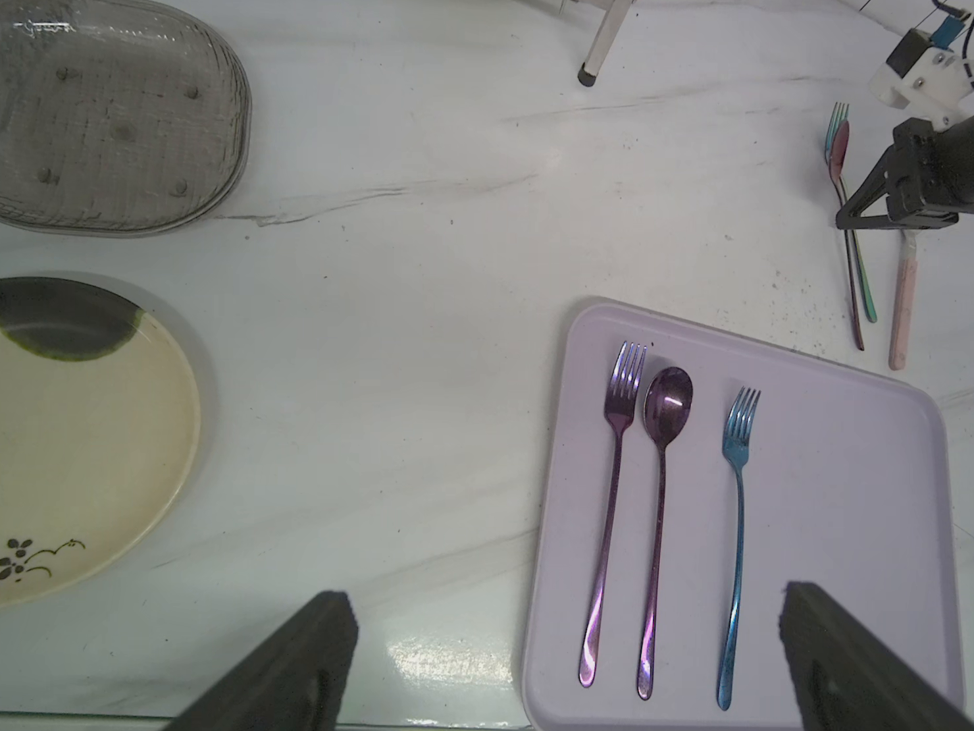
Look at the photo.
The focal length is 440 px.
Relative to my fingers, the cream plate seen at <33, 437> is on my left.
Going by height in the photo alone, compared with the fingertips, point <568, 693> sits lower.
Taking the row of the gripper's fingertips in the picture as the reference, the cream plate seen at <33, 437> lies above it.
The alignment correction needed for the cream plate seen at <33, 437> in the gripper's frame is 261 mm to the left and 51 mm down.
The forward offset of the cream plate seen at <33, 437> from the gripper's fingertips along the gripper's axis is 122 mm.
